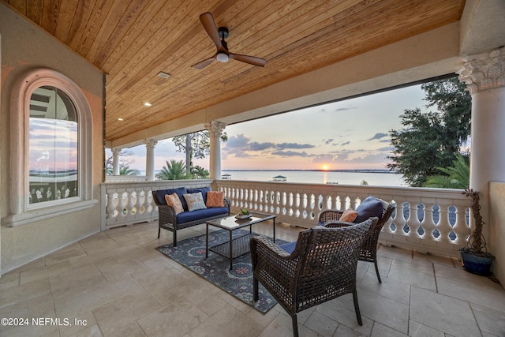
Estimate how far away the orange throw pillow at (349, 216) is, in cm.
243.8
